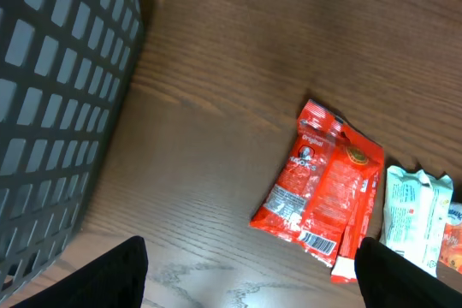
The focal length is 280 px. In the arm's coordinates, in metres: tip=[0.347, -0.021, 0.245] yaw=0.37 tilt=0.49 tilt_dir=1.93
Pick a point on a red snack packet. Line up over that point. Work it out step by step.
Red snack packet: pixel (320, 199)
Where the gripper would land: (247, 187)
Gap right in the image: about 0.083 m
Gap up in the image: about -0.010 m
Image right, in the arm's axes = (cos(yaw), sin(yaw)) = (cos(0.37), sin(0.37)) = (0.932, 0.362)
Image up, in the arm's axes = (-sin(yaw), cos(yaw)) = (-0.362, 0.932)
Move = gap right * image right + gap up * image up = 0.083 * (0.932, 0.362) + (-0.010) * (-0.362, 0.932) = (0.081, 0.021) m
Goal = tip + move = (0.347, -0.021) + (0.081, 0.021) = (0.428, 0.000) m
Length of the move = sqrt(0.081^2 + 0.021^2) = 0.084 m
Lined up to begin with (within 0.02 m)? 0.084 >= 0.02, so no
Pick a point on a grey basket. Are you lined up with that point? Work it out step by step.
Grey basket: pixel (56, 46)
Where the gripper would land: (247, 187)
Gap right in the image: about -0.133 m
Gap up in the image: about 0.110 m
Image right, in the arm's axes = (cos(yaw), sin(yaw)) = (cos(0.37), sin(0.37)) = (0.932, 0.362)
Image up, in the arm's axes = (-sin(yaw), cos(yaw)) = (-0.362, 0.932)
Move = gap right * image right + gap up * image up = -0.133 * (0.932, 0.362) + 0.110 * (-0.362, 0.932) = (-0.164, 0.054) m
Goal = tip + move = (0.347, -0.021) + (-0.164, 0.054) = (0.183, 0.033) m
Length of the move = sqrt((-0.164)^2 + 0.054^2) = 0.173 m
Lined up (within 0.02 m)? 0.173 >= 0.02, so no
